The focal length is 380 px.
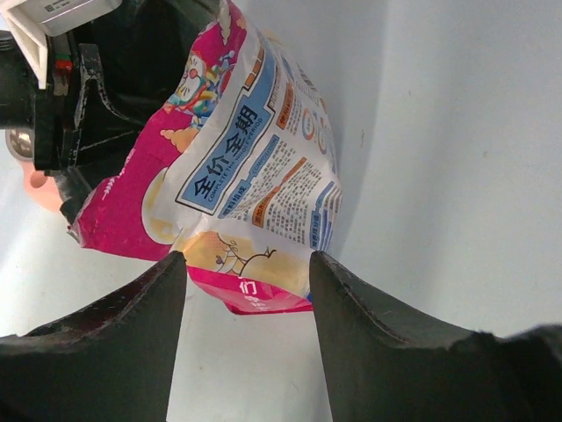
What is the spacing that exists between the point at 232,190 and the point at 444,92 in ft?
1.182

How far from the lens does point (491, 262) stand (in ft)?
1.411

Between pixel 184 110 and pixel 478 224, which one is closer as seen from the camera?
pixel 184 110

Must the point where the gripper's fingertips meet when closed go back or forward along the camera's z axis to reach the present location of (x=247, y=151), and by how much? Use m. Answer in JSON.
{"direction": "forward", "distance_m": 0.098}

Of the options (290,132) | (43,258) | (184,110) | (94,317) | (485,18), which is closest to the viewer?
(94,317)

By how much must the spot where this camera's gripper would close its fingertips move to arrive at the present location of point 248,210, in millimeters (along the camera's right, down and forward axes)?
(-11, -18, 135)

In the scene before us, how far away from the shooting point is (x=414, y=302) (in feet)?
1.428

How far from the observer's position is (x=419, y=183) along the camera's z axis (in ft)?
1.537

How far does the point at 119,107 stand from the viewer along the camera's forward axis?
9.89 inches

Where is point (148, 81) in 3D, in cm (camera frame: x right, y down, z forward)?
(-10.4, -10.2, 28.8)

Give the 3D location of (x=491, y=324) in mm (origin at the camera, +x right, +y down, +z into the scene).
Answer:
(220, 120, 414)

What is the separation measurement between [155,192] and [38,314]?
1.517 feet

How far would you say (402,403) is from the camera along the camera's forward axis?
2.45 inches

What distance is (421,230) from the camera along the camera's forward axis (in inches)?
17.85

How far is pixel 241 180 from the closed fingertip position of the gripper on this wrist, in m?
0.116

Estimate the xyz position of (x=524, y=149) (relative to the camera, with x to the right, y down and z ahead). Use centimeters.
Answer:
(27.7, -7.0, 45.4)

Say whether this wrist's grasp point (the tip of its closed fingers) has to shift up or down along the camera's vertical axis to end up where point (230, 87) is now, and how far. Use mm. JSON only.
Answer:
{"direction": "up", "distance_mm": 88}

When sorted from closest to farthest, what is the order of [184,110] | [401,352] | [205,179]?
[401,352], [184,110], [205,179]

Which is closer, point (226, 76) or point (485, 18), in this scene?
point (226, 76)

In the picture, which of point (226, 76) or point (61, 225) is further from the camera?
point (61, 225)

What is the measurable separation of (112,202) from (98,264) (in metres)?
0.394

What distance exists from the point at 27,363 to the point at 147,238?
17.7 cm

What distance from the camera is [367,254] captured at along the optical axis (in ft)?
1.505

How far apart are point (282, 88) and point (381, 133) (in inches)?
10.60

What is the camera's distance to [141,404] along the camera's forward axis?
0.280 ft

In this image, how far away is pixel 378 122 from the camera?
0.499 meters

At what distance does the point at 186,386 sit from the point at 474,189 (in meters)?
0.418
